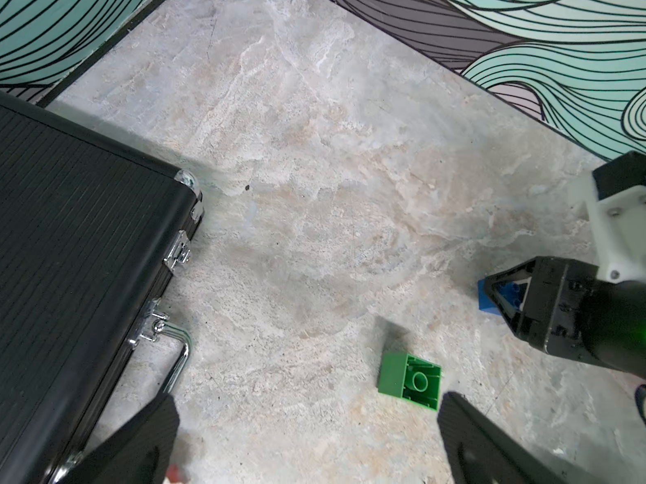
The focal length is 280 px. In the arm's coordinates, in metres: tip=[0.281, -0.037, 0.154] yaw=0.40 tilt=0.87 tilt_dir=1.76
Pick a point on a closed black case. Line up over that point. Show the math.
Closed black case: at (47, 248)
Where the gripper would land: (266, 376)
Error right in the image ≈ -0.144 m
Error up in the image ≈ 0.073 m
Image right, in the arm's axes = (cos(yaw), sin(yaw)) = (cos(0.40), sin(0.40)) = (0.921, 0.389)
Image up, in the arm's axes = (-sin(yaw), cos(yaw)) = (-0.389, 0.921)
Move = error right × image right + error up × image up = -0.144 × (0.921, 0.389) + 0.073 × (-0.389, 0.921) = (-0.161, 0.011) m
Goal = tip + move = (0.281, -0.037) + (-0.161, 0.011) = (0.120, -0.026) m
Distance to move = √((-0.161)² + 0.011²) = 0.161 m
Lined up before moving (within 0.02 m)? 0.161 ≥ 0.02, so no
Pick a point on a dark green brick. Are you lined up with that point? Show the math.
Dark green brick: at (408, 379)
Where the gripper would land: (266, 376)
Error right in the image ≈ 0.112 m
Error up in the image ≈ -0.003 m
Image right, in the arm's axes = (cos(yaw), sin(yaw)) = (cos(0.40), sin(0.40)) = (0.921, 0.389)
Image up, in the arm's axes = (-sin(yaw), cos(yaw)) = (-0.389, 0.921)
Move = error right × image right + error up × image up = 0.112 × (0.921, 0.389) + (-0.003) × (-0.389, 0.921) = (0.104, 0.041) m
Goal = tip + move = (0.281, -0.037) + (0.104, 0.041) = (0.385, 0.004) m
Distance to move = √(0.104² + 0.041²) = 0.112 m
Lined up (within 0.02 m)? 0.112 ≥ 0.02, so no
